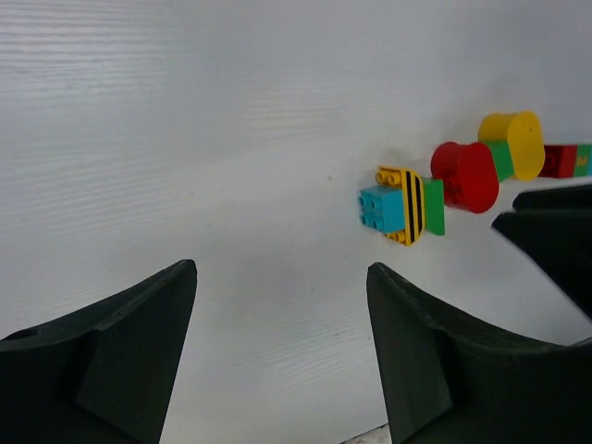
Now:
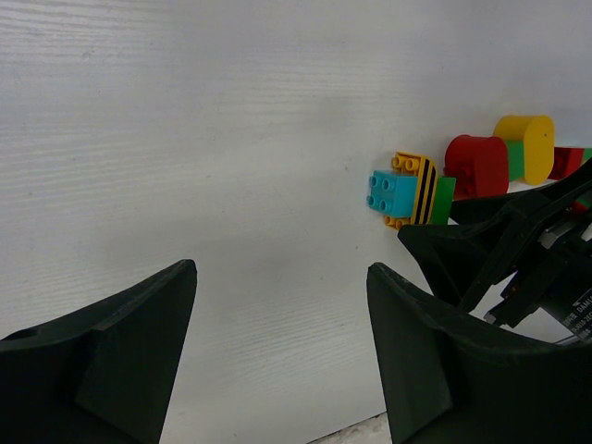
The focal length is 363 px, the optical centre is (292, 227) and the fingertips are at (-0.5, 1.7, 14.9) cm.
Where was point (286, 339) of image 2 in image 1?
[282, 350]
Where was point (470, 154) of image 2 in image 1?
[454, 163]
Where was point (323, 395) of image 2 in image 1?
[322, 406]
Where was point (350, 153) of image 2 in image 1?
[339, 166]
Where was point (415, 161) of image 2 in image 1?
[397, 175]
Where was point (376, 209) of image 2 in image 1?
[370, 226]
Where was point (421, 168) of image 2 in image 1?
[403, 182]
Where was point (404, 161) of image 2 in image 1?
[387, 176]
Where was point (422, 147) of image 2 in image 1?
[407, 158]
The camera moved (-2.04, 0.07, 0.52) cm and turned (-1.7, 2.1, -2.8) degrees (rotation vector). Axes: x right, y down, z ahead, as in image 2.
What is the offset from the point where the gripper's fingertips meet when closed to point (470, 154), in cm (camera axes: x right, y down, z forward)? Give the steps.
Same point in image 1: (454, 163)
Lens distortion: small
Without the rotation = (454, 163) rotated by (1.7, -2.1, 2.8) degrees = (442, 161)
Disparity in x = 442 − 470 = -28 px
Pixels from centre = 442 − 292 = 150 px
Depth = (focal length × move right − pixels from centre × move ahead) ÷ disparity = (363 × (-2.04) − 150 × 0.52) ÷ (-28) = (-740.52 − 78) ÷ (-28) = -818.52 ÷ (-28) = 29.2 cm
Right of the camera ≈ 14.5 cm
Down from the camera ≈ -5.9 cm
Offset = (right, down, depth) − fingertips = (14.5, -5.9, 29.2) − (-0.5, 1.7, 14.9) = (15.0, -7.6, 14.3) cm
Would the fingertips close on that exact spot? no
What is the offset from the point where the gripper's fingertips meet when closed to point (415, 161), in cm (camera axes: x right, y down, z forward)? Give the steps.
Same point in image 1: (397, 175)
Lens distortion: small
Without the rotation = (397, 175) rotated by (1.7, -2.1, 2.8) degrees = (386, 169)
Disparity in x = 386 − 415 = -29 px
Pixels from centre = 386 − 292 = 94 px
Depth = (focal length × move right − pixels from centre × move ahead) ÷ disparity = (363 × (-2.04) − 94 × 0.52) ÷ (-29) = (-740.52 − 48.88) ÷ (-29) = -789.4 ÷ (-29) = 27.2 cm
Right of the camera = (x − centre x) × depth ÷ focal length = (415 − 292) × 27.2 ÷ 363 = 9.2 cm
Down from the camera = (y − centre y) × depth ÷ focal length = (161 − 227) × 27.2 ÷ 363 = -4.9 cm
Offset = (right, down, depth) − fingertips = (9.2, -4.9, 27.2) − (-0.5, 1.7, 14.9) = (9.7, -6.6, 12.3) cm
Would the fingertips close on that exact spot? no
